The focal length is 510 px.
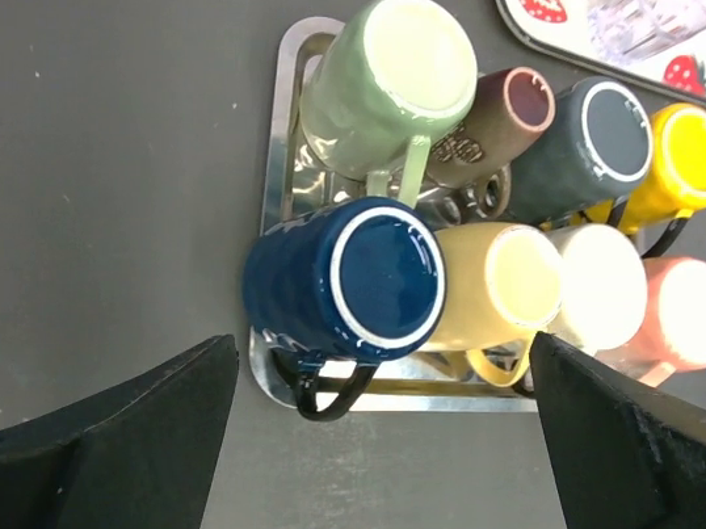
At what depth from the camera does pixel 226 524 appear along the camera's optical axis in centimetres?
29.0

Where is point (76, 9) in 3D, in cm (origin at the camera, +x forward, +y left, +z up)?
(29.9, 15.5, 14.3)

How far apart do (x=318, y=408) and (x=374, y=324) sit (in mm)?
96

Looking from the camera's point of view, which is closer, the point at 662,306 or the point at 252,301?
the point at 252,301

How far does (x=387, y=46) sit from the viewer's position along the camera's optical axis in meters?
0.27

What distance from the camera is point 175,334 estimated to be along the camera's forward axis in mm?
294

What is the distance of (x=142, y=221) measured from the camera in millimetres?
296

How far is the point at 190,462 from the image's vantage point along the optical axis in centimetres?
11.6

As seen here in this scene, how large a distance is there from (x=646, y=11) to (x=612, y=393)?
1.540 feet

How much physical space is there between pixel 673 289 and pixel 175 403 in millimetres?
345

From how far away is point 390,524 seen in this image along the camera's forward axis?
32.9cm

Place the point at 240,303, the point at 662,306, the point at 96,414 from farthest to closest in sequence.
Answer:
1. the point at 662,306
2. the point at 240,303
3. the point at 96,414

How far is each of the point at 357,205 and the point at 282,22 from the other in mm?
175

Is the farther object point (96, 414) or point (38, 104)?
point (38, 104)

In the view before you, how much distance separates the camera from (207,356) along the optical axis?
12.9 centimetres

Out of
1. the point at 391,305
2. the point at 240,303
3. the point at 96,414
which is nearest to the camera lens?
the point at 96,414

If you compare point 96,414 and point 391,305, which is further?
point 391,305

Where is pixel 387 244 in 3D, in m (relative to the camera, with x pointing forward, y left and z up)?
(0.255, -0.017, 0.010)

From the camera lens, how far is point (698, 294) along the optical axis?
0.34 m

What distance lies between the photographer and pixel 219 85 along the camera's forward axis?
0.33m

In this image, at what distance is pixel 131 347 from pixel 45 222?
0.08m

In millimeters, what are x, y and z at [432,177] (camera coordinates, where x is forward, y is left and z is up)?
(377, -59, 63)

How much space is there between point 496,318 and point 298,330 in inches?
4.03
